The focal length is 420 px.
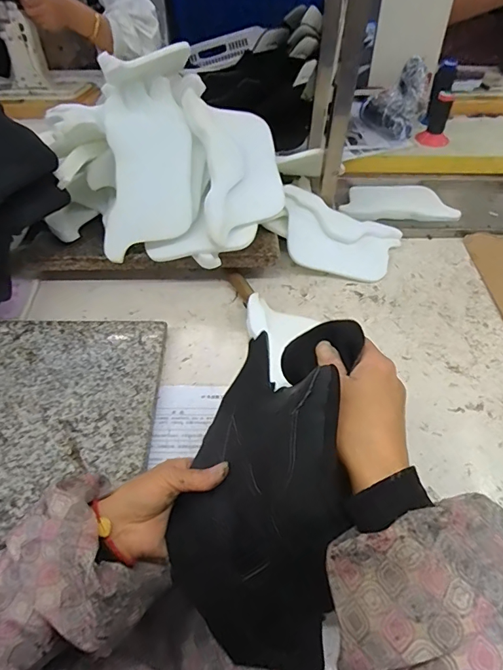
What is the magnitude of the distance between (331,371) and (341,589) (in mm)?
124

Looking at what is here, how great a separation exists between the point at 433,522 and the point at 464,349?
0.456m

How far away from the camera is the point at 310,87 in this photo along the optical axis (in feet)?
2.496

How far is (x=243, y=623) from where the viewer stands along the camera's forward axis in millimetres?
352

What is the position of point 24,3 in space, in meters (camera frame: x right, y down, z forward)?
(-0.471, -0.688, 0.874)

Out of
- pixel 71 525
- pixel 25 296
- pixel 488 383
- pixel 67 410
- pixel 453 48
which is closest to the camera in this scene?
pixel 71 525

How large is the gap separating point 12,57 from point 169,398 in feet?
3.072

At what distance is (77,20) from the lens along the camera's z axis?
946 mm

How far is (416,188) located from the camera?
86.4 cm

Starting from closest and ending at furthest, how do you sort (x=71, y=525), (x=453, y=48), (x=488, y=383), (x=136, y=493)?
(x=71, y=525), (x=136, y=493), (x=488, y=383), (x=453, y=48)

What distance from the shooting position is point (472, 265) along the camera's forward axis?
0.718 metres

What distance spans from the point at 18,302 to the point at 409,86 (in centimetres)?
86.0

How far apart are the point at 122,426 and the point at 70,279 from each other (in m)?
0.296

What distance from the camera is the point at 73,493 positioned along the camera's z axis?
0.335 metres

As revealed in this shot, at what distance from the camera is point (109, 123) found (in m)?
0.607

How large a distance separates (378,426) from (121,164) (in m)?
0.536

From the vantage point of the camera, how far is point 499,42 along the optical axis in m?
1.198

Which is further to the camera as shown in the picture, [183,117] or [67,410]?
[183,117]

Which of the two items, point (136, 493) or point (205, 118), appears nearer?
point (136, 493)

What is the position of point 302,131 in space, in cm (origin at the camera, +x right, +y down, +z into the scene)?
(10.1, -40.1, 83.0)

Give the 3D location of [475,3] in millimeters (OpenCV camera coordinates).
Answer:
(588, -870, 1105)

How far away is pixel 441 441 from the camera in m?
0.520

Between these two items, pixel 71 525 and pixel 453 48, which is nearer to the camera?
pixel 71 525
